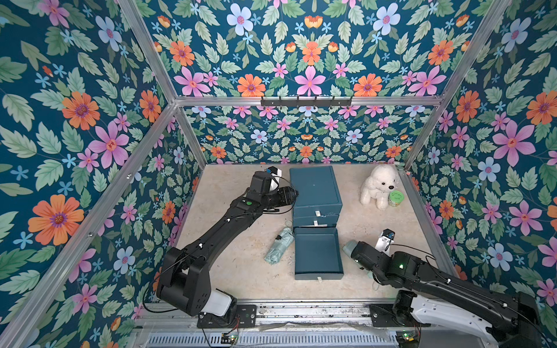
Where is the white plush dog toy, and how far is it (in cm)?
(383, 179), 92.5 cm
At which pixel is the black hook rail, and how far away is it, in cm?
(315, 103), 93.6 cm
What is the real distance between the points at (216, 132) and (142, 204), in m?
0.486
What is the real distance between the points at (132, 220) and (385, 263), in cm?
84.1
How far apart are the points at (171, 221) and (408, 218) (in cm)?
110.3
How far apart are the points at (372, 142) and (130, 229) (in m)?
1.146
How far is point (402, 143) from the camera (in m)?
1.160
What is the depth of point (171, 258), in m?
0.434
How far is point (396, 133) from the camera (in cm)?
110.7
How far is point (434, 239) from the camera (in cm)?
96.6
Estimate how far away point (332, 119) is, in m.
1.049
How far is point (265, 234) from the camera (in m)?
0.953
